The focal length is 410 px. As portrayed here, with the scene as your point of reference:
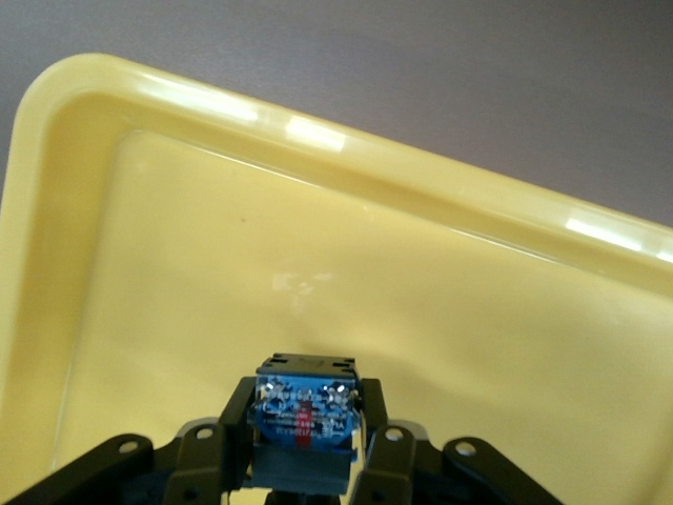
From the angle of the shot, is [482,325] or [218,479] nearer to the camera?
[218,479]

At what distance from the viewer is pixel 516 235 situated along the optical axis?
172 millimetres

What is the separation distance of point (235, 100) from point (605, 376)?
19.7 centimetres

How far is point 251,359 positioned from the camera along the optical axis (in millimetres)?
196

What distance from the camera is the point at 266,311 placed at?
0.19 metres

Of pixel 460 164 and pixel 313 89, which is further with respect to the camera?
pixel 313 89

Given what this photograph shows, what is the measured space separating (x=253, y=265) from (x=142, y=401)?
0.306ft

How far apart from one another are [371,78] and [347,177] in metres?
0.04

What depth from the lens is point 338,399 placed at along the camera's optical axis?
0.13m

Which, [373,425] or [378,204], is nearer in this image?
[373,425]

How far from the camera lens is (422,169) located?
0.502 feet

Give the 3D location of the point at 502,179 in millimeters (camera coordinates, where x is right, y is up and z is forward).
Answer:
(61, 28, 151)

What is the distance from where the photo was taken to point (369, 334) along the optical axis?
189mm

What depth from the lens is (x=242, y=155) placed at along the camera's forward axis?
18.0cm

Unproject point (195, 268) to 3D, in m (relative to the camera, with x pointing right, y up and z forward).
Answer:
(-0.068, -0.007, 0.192)

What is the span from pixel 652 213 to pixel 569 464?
121mm

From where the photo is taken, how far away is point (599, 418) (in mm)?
185

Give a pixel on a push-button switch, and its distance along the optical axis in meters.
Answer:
[303,422], 0.132 meters
